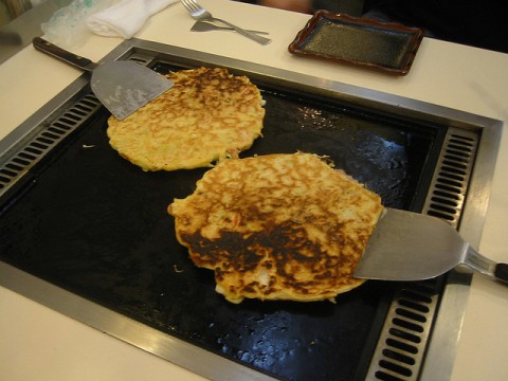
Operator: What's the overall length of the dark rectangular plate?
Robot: 6.5 in.
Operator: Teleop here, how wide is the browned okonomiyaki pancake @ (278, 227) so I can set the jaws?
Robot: 8.2 in.
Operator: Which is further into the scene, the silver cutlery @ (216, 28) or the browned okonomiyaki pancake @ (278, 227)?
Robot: The silver cutlery.
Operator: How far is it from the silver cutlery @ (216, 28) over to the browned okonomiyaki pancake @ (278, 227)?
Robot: 15.4 in.
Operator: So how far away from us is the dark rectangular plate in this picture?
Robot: 35.8 in.
